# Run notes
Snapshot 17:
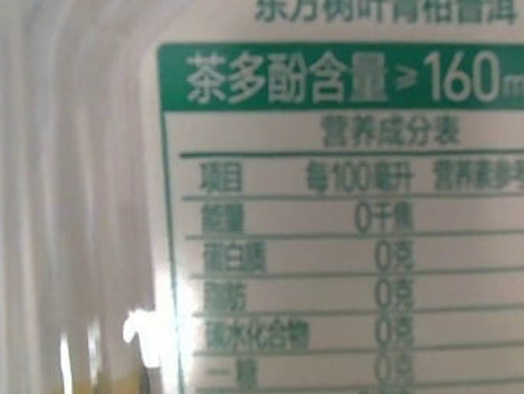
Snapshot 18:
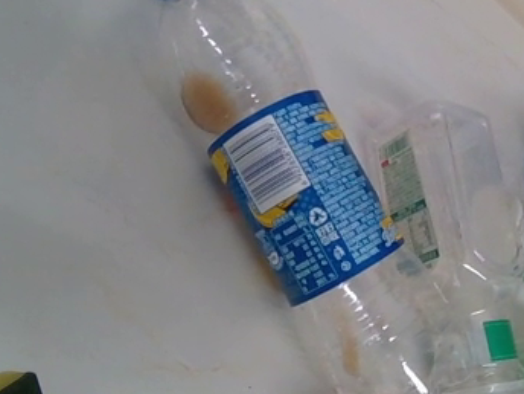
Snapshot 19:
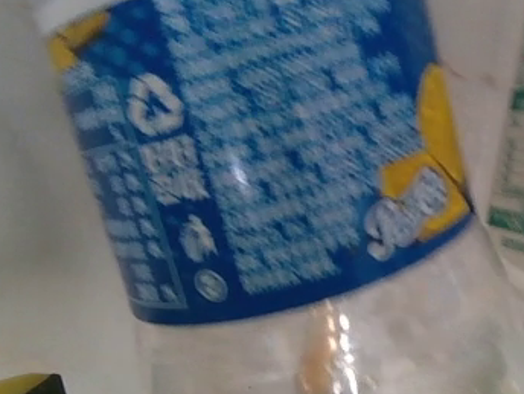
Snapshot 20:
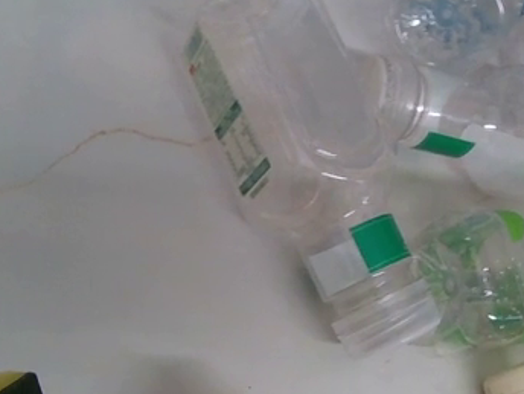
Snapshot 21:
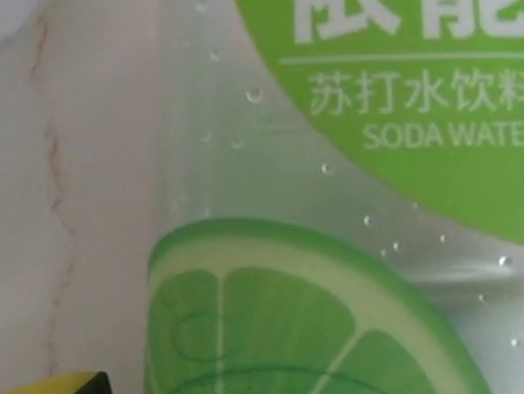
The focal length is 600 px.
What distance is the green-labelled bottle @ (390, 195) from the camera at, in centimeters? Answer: In this image, the depth of the green-labelled bottle @ (390, 195) is roughly 6.3 centimetres.
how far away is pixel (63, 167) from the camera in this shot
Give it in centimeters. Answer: The depth of pixel (63, 167) is 12.4 centimetres.
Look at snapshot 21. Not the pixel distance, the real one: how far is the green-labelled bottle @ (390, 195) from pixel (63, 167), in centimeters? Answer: The segment joining the green-labelled bottle @ (390, 195) and pixel (63, 167) has a length of 8.1 centimetres.
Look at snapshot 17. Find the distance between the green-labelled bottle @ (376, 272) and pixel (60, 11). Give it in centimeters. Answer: The green-labelled bottle @ (376, 272) and pixel (60, 11) are 11.3 centimetres apart.
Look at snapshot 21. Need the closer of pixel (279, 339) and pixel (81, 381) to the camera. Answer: Measured from the camera, the closer of pixel (279, 339) and pixel (81, 381) is pixel (279, 339).
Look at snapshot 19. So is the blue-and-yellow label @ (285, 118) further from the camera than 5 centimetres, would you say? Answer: Yes
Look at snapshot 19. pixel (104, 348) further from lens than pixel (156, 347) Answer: Yes
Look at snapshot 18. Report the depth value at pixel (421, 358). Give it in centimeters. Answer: The distance from the camera to pixel (421, 358) comes out to 23.6 centimetres.
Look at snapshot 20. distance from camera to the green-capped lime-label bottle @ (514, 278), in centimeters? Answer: From the lens, the green-capped lime-label bottle @ (514, 278) is about 22.8 centimetres away.
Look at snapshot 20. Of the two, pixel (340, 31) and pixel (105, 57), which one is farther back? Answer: Comparing how far pixel (340, 31) and pixel (105, 57) are from the camera, the farther is pixel (340, 31).
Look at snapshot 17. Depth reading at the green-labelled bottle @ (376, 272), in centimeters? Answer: The range from the camera to the green-labelled bottle @ (376, 272) is 4.7 centimetres.
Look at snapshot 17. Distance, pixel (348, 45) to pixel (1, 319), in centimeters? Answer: The segment joining pixel (348, 45) and pixel (1, 319) has a length of 11.1 centimetres.
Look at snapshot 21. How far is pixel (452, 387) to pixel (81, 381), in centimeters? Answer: Pixel (452, 387) and pixel (81, 381) are 5.6 centimetres apart.
